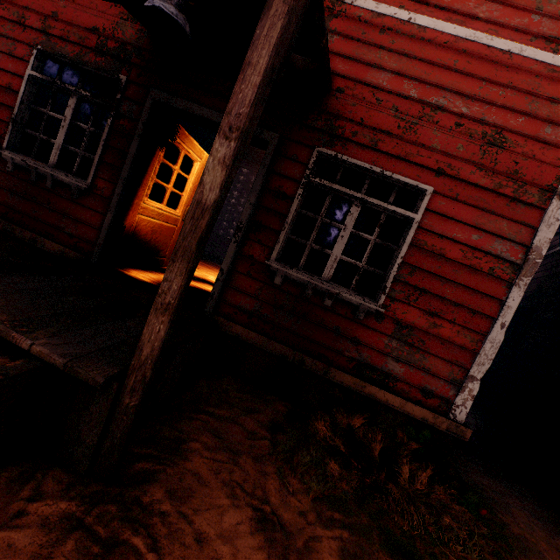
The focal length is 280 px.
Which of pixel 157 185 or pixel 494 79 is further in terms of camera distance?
pixel 157 185

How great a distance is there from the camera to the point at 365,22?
10.5ft

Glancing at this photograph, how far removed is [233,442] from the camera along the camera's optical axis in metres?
2.50

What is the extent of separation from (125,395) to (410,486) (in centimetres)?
246

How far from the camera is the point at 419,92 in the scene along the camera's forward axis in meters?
3.15

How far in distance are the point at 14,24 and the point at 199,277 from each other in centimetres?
427

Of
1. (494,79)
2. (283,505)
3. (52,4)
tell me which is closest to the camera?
(283,505)

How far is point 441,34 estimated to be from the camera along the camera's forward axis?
10.2ft

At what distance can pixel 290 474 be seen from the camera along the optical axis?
2.34m

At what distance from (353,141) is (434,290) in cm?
195

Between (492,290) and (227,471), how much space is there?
10.6 ft

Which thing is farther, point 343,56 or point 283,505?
point 343,56

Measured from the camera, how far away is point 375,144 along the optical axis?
3.22 metres

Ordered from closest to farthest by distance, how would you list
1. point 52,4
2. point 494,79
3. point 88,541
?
point 88,541, point 494,79, point 52,4

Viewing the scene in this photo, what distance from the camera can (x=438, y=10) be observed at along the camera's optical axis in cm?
310

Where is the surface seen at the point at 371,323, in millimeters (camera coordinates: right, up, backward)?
(1078, -511, -3301)

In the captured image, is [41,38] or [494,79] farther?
[41,38]

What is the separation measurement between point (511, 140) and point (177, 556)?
4576mm

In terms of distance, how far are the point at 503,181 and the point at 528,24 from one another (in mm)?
1657

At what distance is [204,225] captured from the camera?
1.60 m

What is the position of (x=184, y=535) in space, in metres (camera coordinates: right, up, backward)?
(-0.55, -1.46, -1.60)

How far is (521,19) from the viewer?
2.99 metres

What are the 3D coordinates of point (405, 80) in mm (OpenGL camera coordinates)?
(1422, 2255, -3172)
